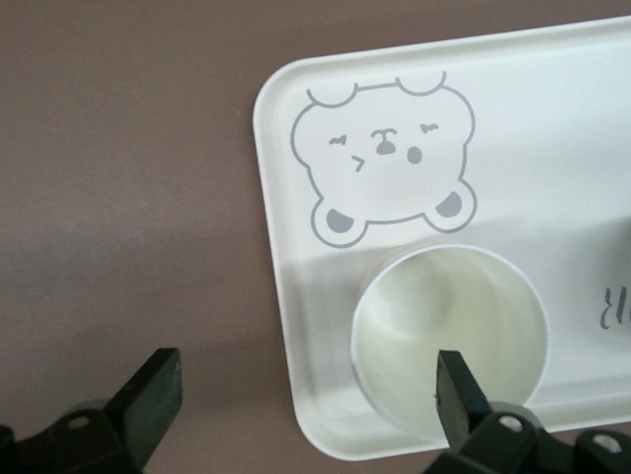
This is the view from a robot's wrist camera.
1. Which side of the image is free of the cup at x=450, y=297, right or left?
left
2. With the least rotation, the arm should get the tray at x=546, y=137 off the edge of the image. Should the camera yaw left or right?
left
